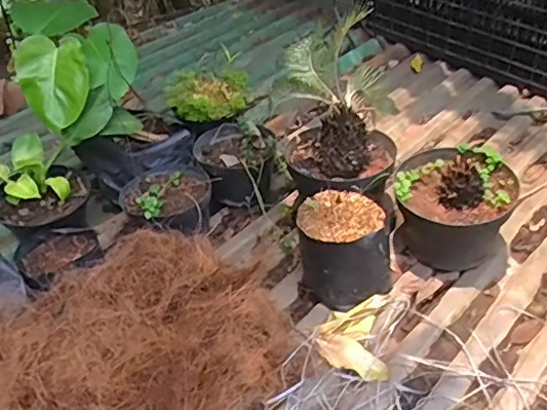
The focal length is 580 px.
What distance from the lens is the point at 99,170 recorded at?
1.176m

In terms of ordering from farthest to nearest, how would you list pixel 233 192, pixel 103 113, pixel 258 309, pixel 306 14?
pixel 306 14, pixel 233 192, pixel 103 113, pixel 258 309

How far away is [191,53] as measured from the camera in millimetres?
1947

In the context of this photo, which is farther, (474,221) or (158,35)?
(158,35)

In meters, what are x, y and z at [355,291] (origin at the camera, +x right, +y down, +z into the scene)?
(0.138, 0.144, 0.966)

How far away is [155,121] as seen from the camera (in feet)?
4.034

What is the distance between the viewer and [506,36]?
1508mm

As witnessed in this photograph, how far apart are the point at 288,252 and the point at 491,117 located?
2.207 ft

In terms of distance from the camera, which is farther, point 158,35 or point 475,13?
point 158,35

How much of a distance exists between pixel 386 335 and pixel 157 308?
0.377 metres

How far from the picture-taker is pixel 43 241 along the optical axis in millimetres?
1011

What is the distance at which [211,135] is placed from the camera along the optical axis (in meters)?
1.227

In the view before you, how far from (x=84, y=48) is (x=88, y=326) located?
0.498 m

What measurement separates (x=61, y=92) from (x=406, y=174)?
2.063ft

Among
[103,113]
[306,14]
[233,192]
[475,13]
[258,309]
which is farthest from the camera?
[306,14]

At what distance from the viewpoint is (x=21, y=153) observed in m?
1.044

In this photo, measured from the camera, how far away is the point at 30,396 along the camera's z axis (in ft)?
2.491

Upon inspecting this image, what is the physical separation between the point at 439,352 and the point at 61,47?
32.86 inches

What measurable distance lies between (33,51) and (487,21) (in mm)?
1148

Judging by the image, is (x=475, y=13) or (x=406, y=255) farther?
(x=475, y=13)

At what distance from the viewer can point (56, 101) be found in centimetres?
102.7

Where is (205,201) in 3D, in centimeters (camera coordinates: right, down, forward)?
(-12.3, -0.6, 106.0)

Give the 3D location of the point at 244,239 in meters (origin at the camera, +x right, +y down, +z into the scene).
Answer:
(-0.058, 0.071, 1.192)
